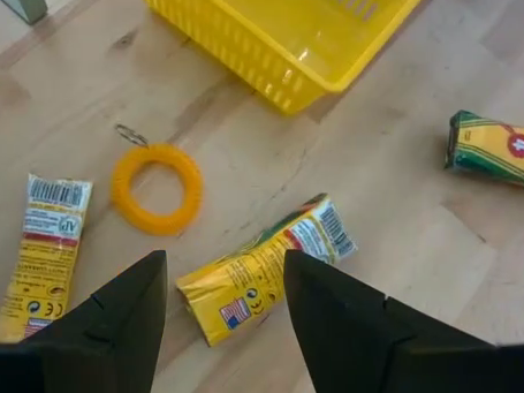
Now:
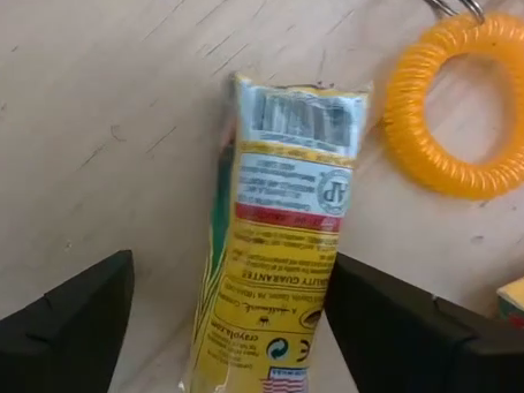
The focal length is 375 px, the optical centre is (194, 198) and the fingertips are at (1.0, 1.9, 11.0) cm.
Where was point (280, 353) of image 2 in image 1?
[35, 309]
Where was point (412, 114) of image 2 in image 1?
[121, 191]
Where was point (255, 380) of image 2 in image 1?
[19, 325]
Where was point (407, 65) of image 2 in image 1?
[119, 168]
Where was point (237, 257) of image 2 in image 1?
[16, 258]
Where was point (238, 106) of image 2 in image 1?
[27, 187]
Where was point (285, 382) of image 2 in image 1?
[37, 327]
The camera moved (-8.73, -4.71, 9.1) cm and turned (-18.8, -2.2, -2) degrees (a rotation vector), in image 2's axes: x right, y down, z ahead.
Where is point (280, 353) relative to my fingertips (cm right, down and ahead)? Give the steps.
Same point in image 1: (35, 309)
Lens distortion: small
Corrected for the turn = (35, 309) rotated by (18.8, 2.2, 2) degrees = (56, 177)
Disparity in x = 56 - 280 = -224 px
Pixels from centre = 56 - 194 = -138 px
Depth = (focal length * move right - pixels from centre * move ahead) / disparity = (375 * (-8.73) - (-138) * 9.1) / (-224) = (-3273.75 - (-1255.8)) / (-224) = -2017.95 / (-224) = 9.0 cm
Right of the camera = (x - centre x) * depth / focal length = (280 - 194) * 9.0 / 375 = 2.1 cm
Down from the camera = (y - centre y) * depth / focal length = (353 - 198) * 9.0 / 375 = 3.7 cm
From the fingertips = (right, down, depth) - fingertips = (2.1, 3.7, 9.0) - (1.0, 1.9, 11.0) = (1.1, 1.8, -2.0) cm
If I closed now, would that point be between the fingertips? maybe
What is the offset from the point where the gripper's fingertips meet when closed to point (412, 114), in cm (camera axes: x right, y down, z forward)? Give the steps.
Same point in image 1: (121, 191)
Lens distortion: small
Corrected for the turn = (121, 191) rotated by (18.8, 2.2, 2) degrees = (134, 60)
Disparity in x = 134 - 412 = -278 px
Pixels from centre = 134 - 194 = -60 px
Depth = (focal length * move right - pixels from centre * move ahead) / disparity = (375 * (-8.73) - (-60) * 9.1) / (-278) = (-3273.75 - (-546)) / (-278) = -2727.75 / (-278) = 9.8 cm
Right of the camera = (x - centre x) * depth / focal length = (412 - 194) * 9.8 / 375 = 5.7 cm
Down from the camera = (y - centre y) * depth / focal length = (114 - 198) * 9.8 / 375 = -2.2 cm
From the fingertips = (right, down, depth) - fingertips = (5.7, -2.2, 9.8) - (1.0, 1.9, 11.0) = (4.7, -4.1, -1.2) cm
If I closed now, would that point be between the fingertips? no
